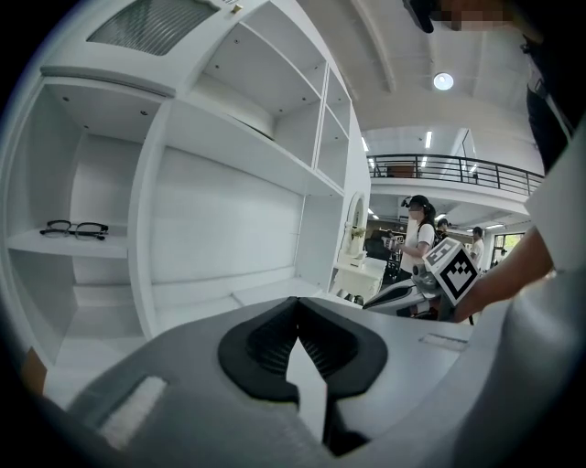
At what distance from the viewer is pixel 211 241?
45.0cm

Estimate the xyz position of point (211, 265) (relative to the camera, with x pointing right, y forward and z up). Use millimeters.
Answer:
(-308, 458, -125)

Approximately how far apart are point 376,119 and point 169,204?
5.588m

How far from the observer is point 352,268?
125.7 centimetres

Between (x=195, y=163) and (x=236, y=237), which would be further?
(x=236, y=237)

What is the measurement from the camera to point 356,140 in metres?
1.445

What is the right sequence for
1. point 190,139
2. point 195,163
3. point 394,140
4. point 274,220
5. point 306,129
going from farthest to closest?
1. point 394,140
2. point 274,220
3. point 306,129
4. point 195,163
5. point 190,139

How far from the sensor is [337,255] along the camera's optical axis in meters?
1.405

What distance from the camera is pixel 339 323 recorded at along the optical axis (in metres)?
0.067

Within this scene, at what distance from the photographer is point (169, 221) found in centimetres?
33.7

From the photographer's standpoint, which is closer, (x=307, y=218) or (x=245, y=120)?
(x=245, y=120)

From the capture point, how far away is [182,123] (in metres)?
0.196

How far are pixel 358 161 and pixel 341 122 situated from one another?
108.0 centimetres

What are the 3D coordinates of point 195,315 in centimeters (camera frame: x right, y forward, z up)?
(-31.3, 34.2, -26.6)

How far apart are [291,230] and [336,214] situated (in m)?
0.262

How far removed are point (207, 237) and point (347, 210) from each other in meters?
1.370

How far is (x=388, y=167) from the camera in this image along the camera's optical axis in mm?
3645
